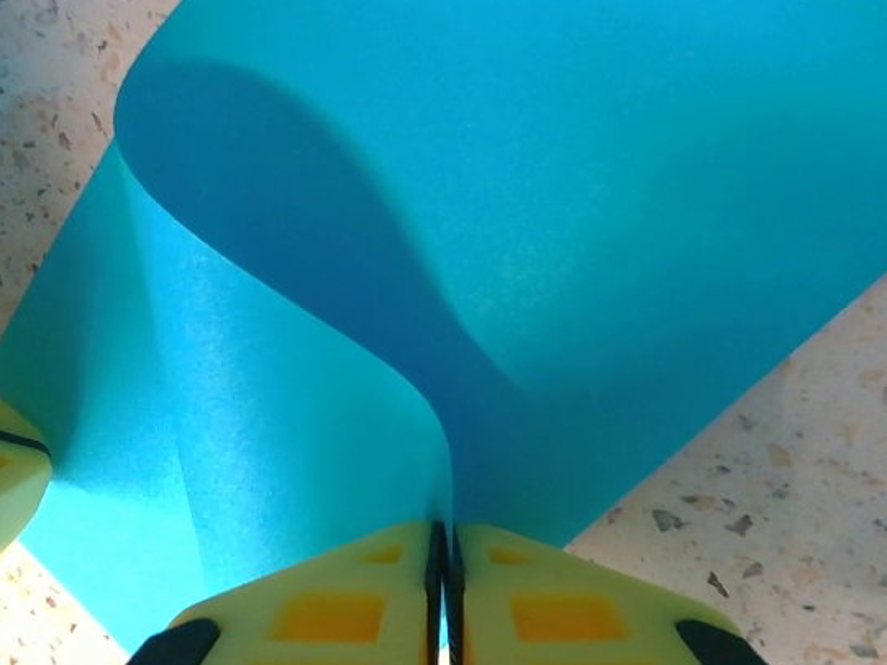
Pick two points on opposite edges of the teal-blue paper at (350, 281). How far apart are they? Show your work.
True size ≈ 12.9 cm
Edges: (33, 281), (869, 281)
Size in pixels = 869 - 33 = 836 px
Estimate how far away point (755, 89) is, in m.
0.077
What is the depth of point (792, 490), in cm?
8.7
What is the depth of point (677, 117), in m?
0.079
